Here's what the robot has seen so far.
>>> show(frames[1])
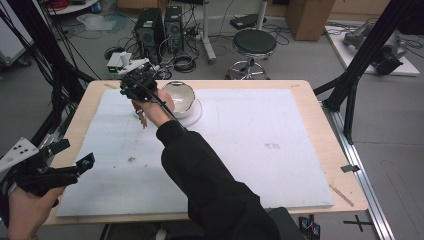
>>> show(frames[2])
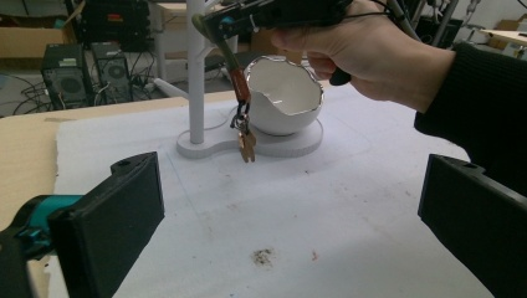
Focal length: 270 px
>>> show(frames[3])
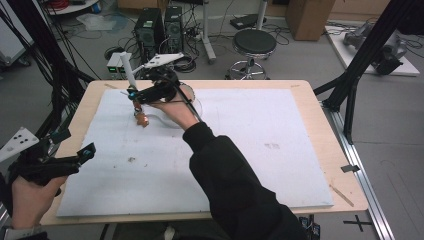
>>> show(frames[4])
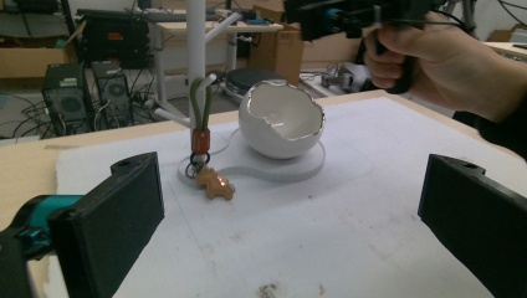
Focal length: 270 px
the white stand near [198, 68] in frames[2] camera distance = 33.2 centimeters
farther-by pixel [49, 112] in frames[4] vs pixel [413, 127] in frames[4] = 67.5 centimeters
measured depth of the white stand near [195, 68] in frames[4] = 31.2 centimeters
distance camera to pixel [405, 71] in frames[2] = 22.6 centimeters
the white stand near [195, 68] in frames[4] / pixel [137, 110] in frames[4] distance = 175.5 centimeters
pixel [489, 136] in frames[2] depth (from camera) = 22.7 centimeters
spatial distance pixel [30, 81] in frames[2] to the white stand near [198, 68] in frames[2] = 224.5 centimeters
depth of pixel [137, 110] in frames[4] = 186.6 centimeters
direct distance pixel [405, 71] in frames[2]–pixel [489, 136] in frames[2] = 9.1 centimeters
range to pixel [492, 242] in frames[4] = 6.6 centimeters
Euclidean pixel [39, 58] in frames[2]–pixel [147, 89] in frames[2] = 86.2 centimeters
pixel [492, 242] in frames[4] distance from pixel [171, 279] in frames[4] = 27.1 centimeters
